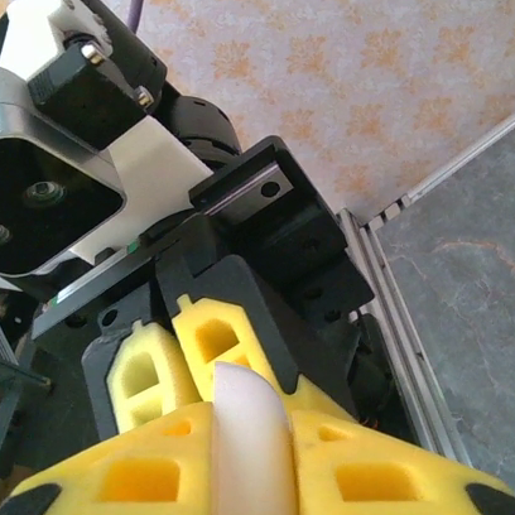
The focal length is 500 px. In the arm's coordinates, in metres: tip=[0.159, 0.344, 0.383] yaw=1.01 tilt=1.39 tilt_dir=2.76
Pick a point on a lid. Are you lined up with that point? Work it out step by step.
Lid: pixel (250, 432)
Spot straight below the gripper: (263, 430)
Offset right in the picture ≈ 0.003 m
Offset up in the picture ≈ -0.005 m
Picture right, in the arm's axes = (cos(yaw), sin(yaw)) = (cos(1.01), sin(1.01)) = (0.532, 0.847)
Picture up, in the arm's axes = (-sin(yaw), cos(yaw)) = (-0.847, 0.532)
Move = offset right · picture right + offset up · picture up = 0.003 · (0.532, 0.847) + (-0.005) · (-0.847, 0.532) = (0.006, 0.000) m
New position = tip + move = (0.159, 0.344) + (0.006, 0.000) = (0.165, 0.344) m
Distance to move = √(0.006² + 0.000²) = 0.006 m
Lined up (within 0.02 m)? 0.006 < 0.02, so yes
